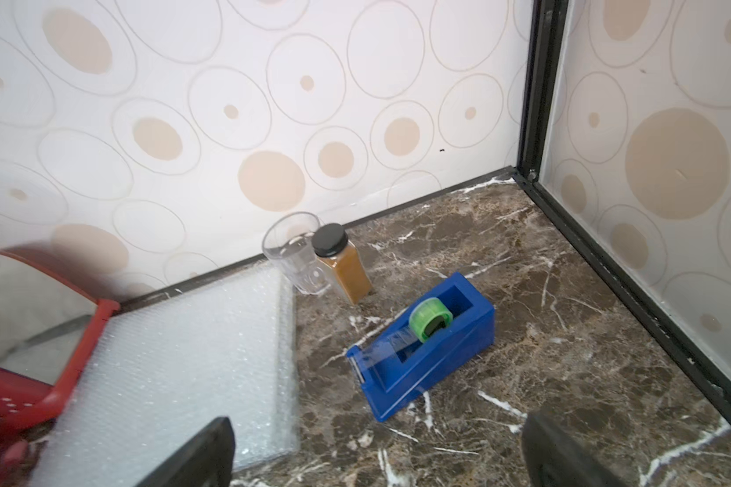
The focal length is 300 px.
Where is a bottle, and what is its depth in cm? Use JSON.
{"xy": [337, 253], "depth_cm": 34.6}
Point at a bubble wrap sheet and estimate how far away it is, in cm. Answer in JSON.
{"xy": [193, 359], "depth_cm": 41.9}
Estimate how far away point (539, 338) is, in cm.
32.1
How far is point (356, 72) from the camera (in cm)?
40.2
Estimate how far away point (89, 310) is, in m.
0.481
